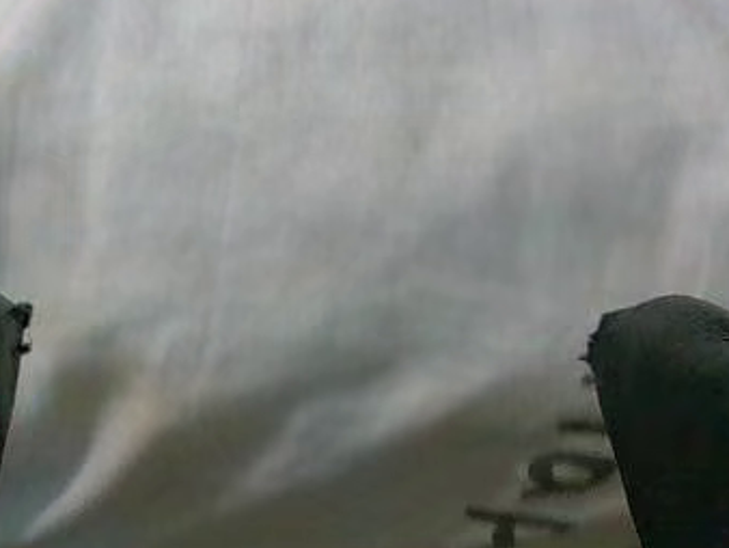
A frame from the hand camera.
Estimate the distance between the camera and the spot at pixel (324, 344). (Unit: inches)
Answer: 5.8in.
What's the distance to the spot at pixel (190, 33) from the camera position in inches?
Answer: 6.0in.
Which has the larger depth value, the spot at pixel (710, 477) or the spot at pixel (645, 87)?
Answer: The spot at pixel (645, 87).
